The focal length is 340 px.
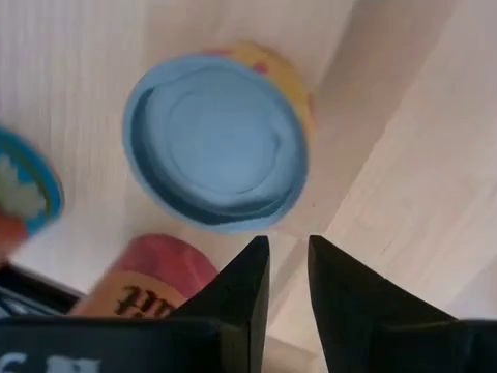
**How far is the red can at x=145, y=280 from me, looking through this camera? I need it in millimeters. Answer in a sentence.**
Relative to the camera, the red can at x=145, y=280 sits at a depth of 154 millimeters.

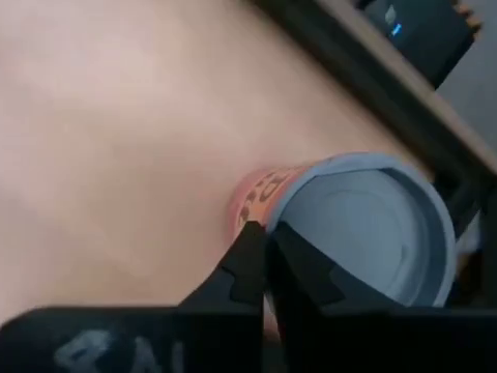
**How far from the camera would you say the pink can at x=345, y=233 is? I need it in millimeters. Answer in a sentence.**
The camera is separated from the pink can at x=345, y=233 by 118 millimeters.

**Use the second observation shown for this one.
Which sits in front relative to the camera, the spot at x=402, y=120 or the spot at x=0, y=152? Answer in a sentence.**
Checking the spot at x=402, y=120 against the spot at x=0, y=152, the one with less depth is the spot at x=0, y=152.

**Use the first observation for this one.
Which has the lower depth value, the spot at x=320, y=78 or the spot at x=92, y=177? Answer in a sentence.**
Weighing the spot at x=320, y=78 against the spot at x=92, y=177 for camera distance, the nearer is the spot at x=320, y=78.

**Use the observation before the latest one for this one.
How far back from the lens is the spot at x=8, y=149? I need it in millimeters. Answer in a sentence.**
The spot at x=8, y=149 has a depth from the camera of 164 millimeters.

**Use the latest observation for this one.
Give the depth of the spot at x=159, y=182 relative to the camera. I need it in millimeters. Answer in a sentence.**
Seen from the camera, the spot at x=159, y=182 lies at a depth of 171 millimeters.

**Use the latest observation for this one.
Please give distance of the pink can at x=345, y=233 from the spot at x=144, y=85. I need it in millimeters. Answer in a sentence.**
The estimated distance from the spot at x=144, y=85 to the pink can at x=345, y=233 is 118 millimeters.

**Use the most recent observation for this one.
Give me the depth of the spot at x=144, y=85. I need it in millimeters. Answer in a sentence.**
The spot at x=144, y=85 is at a depth of 165 millimeters.

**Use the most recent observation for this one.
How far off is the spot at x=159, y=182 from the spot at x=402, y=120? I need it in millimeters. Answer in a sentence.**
The actual distance between the spot at x=402, y=120 and the spot at x=159, y=182 is close to 135 millimeters.

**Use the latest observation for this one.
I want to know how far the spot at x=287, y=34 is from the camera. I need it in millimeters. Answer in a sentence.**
The distance between the lens and the spot at x=287, y=34 is 177 millimeters.

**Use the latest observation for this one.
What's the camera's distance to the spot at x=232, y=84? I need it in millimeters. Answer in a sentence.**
The spot at x=232, y=84 lies at roughly 175 millimeters from the camera.

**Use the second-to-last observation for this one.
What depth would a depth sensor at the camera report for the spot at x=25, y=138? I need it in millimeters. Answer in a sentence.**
The depth of the spot at x=25, y=138 is 172 millimeters.

